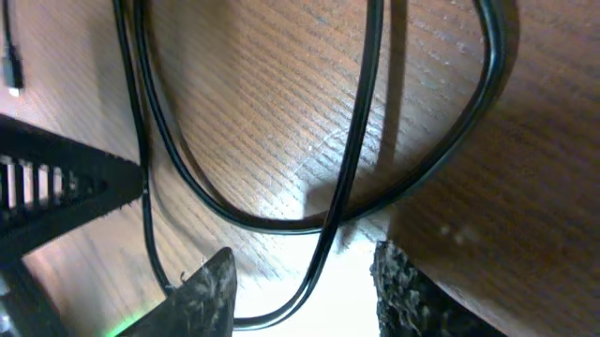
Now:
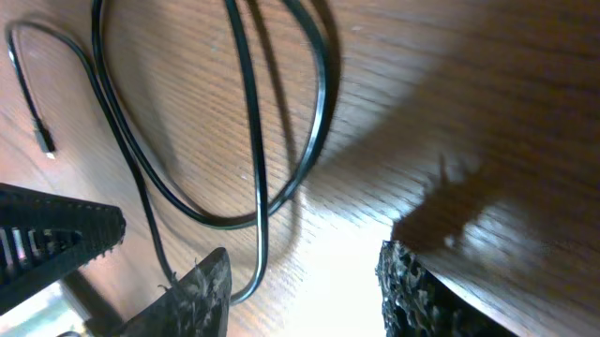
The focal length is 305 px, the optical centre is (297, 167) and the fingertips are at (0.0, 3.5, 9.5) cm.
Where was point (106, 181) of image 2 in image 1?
[90, 138]
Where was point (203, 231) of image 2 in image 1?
[218, 226]
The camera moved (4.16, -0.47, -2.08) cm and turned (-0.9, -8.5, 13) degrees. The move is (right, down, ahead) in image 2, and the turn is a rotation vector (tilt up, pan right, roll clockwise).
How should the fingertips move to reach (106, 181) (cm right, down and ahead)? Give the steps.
Same point in image 1: (90, 138)
Lens distortion: small
Corrected for the turn = (90, 138) rotated by (0.9, 8.5, -13) degrees = (149, 174)
Disparity in x = 149 - 106 = 43 px
Pixels from centre = 149 - 297 = -148 px
Depth = (focal length * move right - pixels from centre * move ahead) / disparity = (305 * 4.16 - (-148) * (-2.08)) / 43 = (1268.8 - 307.84) / 43 = 960.96 / 43 = 22.3 cm
Right of the camera ≈ -14.1 cm
Down from the camera ≈ 1.0 cm
From the fingertips = (right, down, depth) - fingertips = (-14.1, 1.0, 22.3) - (0.0, 3.5, 9.5) = (-14.1, -2.5, 12.8) cm
Between the fingers? no
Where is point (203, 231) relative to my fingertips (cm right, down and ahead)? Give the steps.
Same point in image 1: (218, 226)
Lens distortion: small
Corrected for the turn = (218, 226) rotated by (0.9, 8.5, -13) degrees = (279, 231)
Disparity in x = 279 - 203 = 76 px
Pixels from centre = 279 - 297 = -18 px
Depth = (focal length * move right - pixels from centre * move ahead) / disparity = (305 * 4.16 - (-18) * (-2.08)) / 76 = (1268.8 - 37.44) / 76 = 1231.36 / 76 = 16.2 cm
Right of the camera = (x - centre x) * depth / focal length = (203 - 297) * 16.2 / 305 = -5.0 cm
Down from the camera = (y - centre y) * depth / focal length = (231 - 167) * 16.2 / 305 = 3.4 cm
From the fingertips = (right, down, depth) - fingertips = (-5.0, 3.4, 16.2) - (0.0, 3.5, 9.5) = (-5.0, -0.1, 6.7) cm
Between the fingers? no
